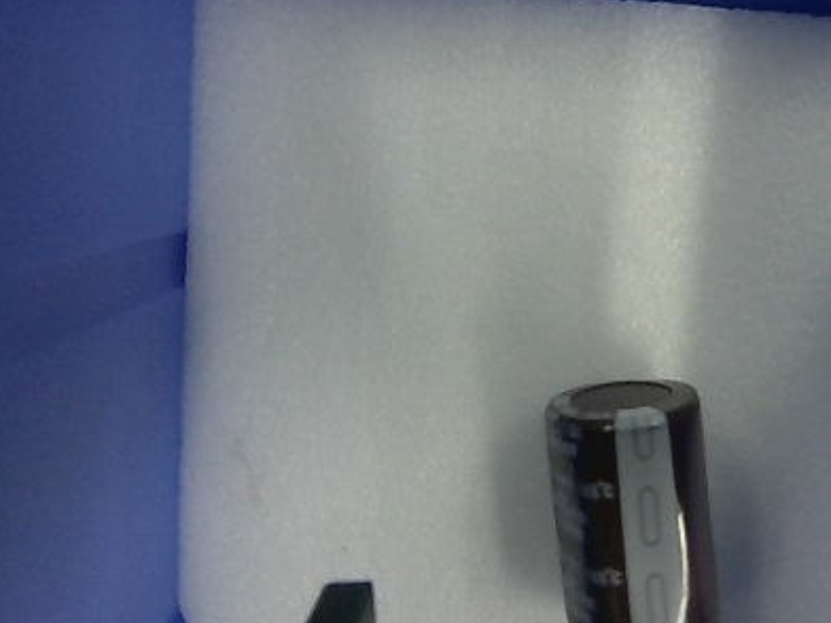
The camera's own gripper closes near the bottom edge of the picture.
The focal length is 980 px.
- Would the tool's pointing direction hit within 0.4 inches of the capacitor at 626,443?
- no
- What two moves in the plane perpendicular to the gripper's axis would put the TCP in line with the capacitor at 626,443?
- right by 0.2 centimeters, up by 2.1 centimeters
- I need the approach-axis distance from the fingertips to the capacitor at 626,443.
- around 2.1 centimeters
